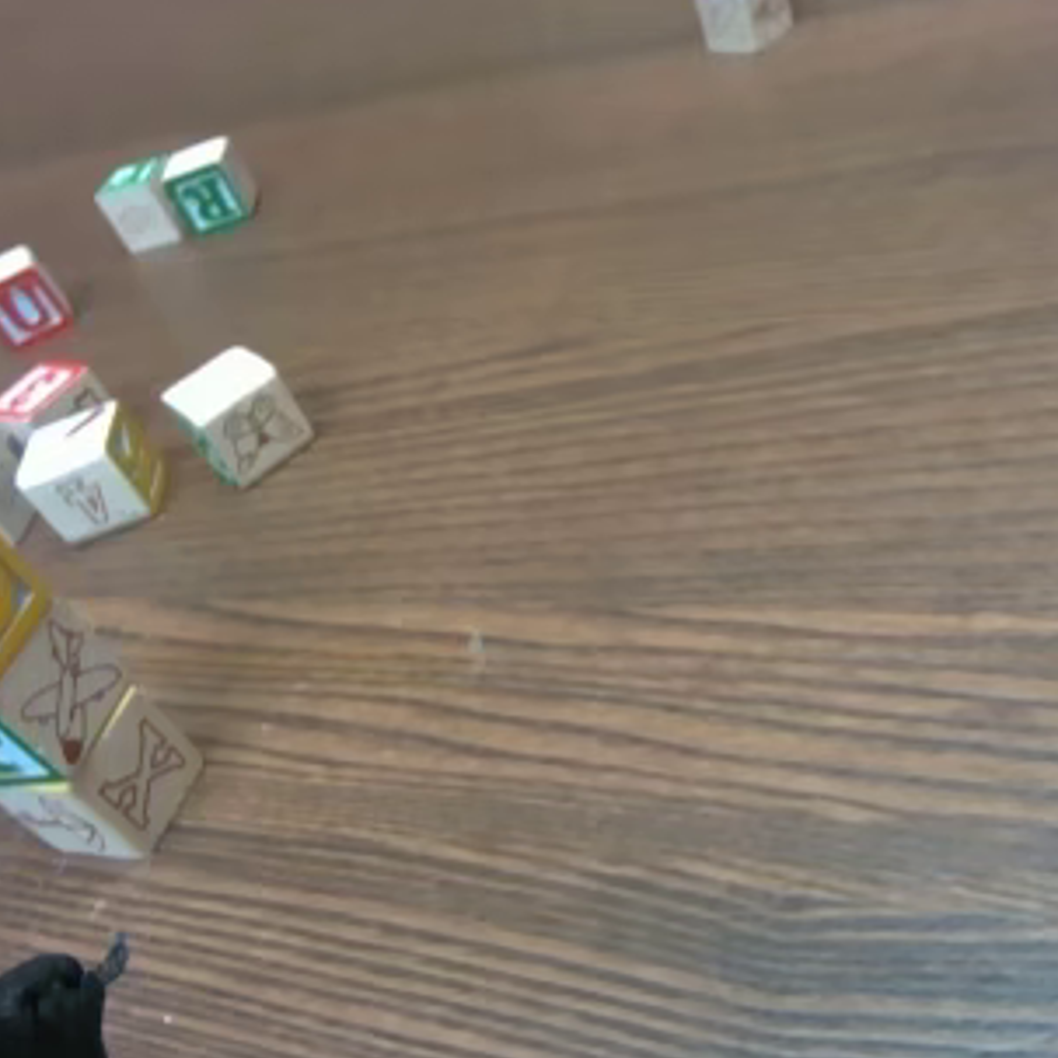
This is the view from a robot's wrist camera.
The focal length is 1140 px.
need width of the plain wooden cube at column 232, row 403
3.3 centimetres.

